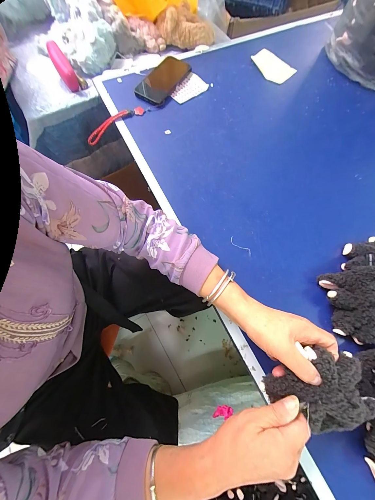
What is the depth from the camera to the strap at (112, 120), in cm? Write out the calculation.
Opposite edges: (87, 142), (142, 107)
Actual size across the view ≈ 15.3 cm
Size in the image = √((142 - 87)² + (142 - 107)²) = 65 px
Focal length ≈ 210 px
Depth = focal length × actual size / size in the image = 210 × 15.3 / 65 = 49.4 cm
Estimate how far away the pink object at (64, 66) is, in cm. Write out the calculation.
Opposite edges: (48, 41), (77, 91)
Actual size across the view ≈ 14.9 cm
Size in the image = √((77 - 48)² + (91 - 41)²) = 58 px
Depth = focal length × actual size / size in the image = 210 × 14.9 / 58 = 53.9 cm
